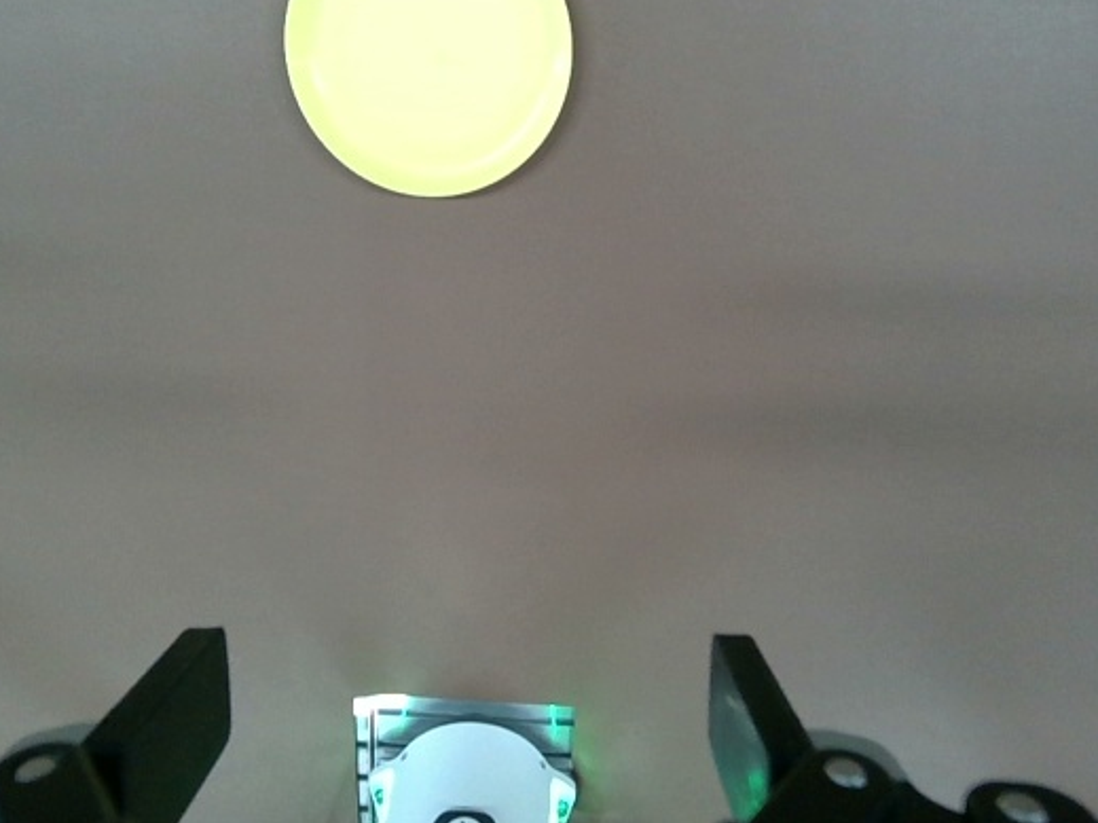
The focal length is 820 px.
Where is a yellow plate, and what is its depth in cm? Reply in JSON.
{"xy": [426, 34], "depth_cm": 53.6}
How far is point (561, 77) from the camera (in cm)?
53.8
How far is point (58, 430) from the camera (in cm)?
63.9
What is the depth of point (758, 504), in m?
0.65
